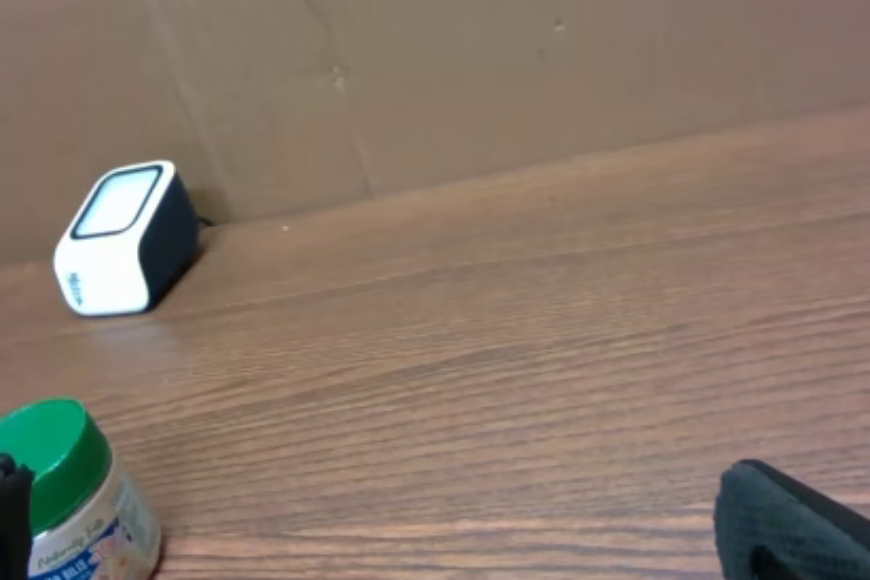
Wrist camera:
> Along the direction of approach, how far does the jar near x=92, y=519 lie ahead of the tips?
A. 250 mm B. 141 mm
B.
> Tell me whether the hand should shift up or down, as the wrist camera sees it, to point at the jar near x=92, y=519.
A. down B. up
A.
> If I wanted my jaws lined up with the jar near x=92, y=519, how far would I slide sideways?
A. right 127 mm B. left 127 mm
B.
